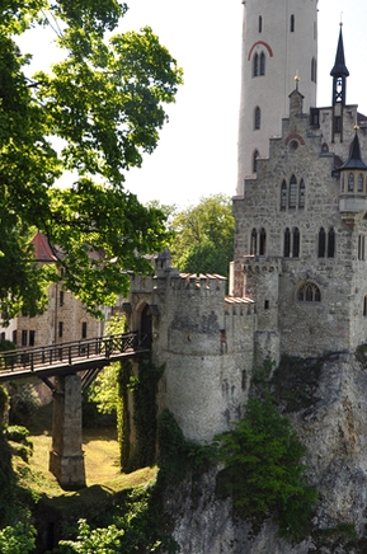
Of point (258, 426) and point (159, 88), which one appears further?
point (258, 426)

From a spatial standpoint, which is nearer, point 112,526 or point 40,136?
point 40,136

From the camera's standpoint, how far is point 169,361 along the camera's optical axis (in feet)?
106

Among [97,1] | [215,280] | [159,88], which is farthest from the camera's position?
[215,280]

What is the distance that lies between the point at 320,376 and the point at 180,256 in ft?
80.5

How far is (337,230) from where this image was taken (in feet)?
113

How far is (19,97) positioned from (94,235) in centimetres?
394

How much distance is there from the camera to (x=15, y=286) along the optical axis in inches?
1002

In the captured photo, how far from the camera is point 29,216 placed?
15.2 m

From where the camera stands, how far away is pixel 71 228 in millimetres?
16119

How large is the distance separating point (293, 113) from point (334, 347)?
42.5 ft

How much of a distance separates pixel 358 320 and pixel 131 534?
1610cm

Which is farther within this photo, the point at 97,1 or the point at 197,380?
the point at 197,380

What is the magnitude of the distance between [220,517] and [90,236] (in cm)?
1955

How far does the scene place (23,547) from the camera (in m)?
16.9

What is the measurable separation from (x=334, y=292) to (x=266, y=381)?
591 cm

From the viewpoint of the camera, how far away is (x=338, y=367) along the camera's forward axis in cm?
3368

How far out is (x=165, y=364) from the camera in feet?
107

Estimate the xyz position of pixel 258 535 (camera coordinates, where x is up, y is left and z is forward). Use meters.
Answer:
(-12.51, -3.65, 31.93)

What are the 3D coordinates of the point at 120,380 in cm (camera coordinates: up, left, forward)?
(-559, 339, 3613)

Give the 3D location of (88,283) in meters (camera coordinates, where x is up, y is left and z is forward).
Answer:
(-0.17, 2.38, 16.88)

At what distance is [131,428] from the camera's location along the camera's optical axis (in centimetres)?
3448

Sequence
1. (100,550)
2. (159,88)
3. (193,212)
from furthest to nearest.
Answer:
1. (193,212)
2. (100,550)
3. (159,88)
